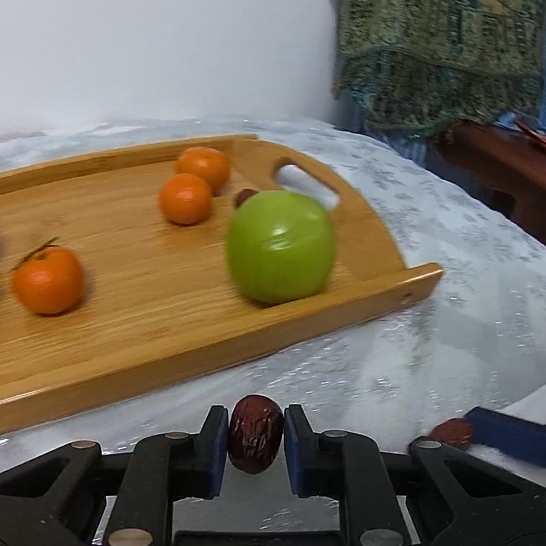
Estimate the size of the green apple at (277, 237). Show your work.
Actual size ≈ 5.7 cm
Edges: (266, 190), (292, 300)
Apparent size = √((292 − 266)² + (300 − 190)²) = 113 px
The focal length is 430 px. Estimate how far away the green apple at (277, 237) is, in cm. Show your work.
Distance from the camera = focal length × actual size / apparent size = 430 × 5.7 / 113 = 21.7 cm
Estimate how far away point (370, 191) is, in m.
0.403
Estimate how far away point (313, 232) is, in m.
0.205
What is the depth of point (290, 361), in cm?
21.3
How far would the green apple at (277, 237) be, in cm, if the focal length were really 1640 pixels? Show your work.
Distance from the camera = focal length × actual size / apparent size = 1640 × 5.7 / 113 = 82.7 cm
